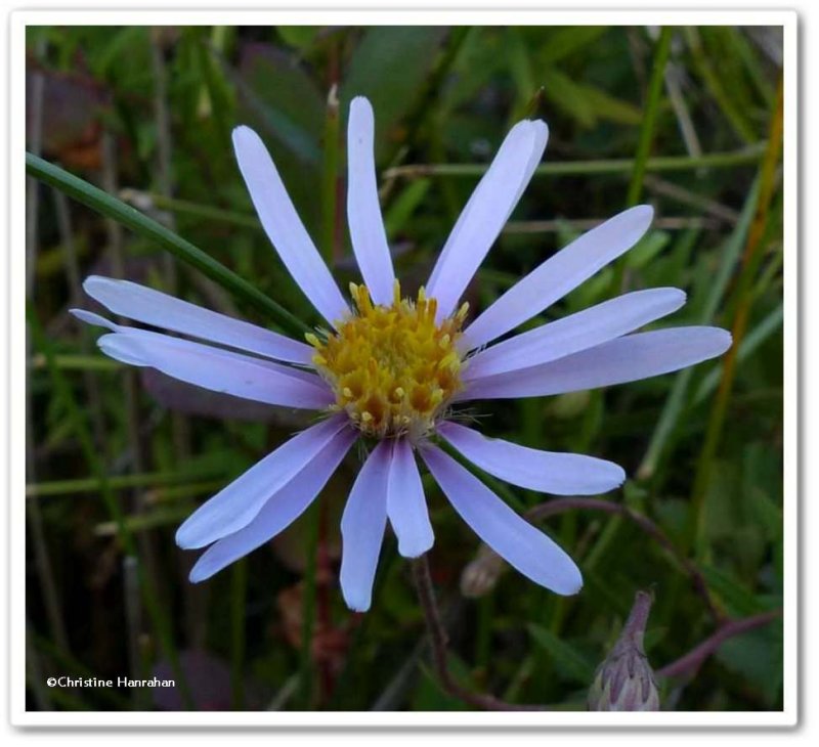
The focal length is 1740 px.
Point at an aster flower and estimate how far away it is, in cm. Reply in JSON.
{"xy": [406, 368], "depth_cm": 9.5}
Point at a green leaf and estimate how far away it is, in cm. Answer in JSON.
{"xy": [161, 238], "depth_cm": 9.4}
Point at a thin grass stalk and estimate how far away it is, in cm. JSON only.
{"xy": [735, 327], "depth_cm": 12.4}
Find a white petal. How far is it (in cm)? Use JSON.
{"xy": [607, 363], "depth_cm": 9.1}
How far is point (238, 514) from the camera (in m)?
0.086
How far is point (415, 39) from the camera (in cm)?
11.6
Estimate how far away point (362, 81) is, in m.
0.120
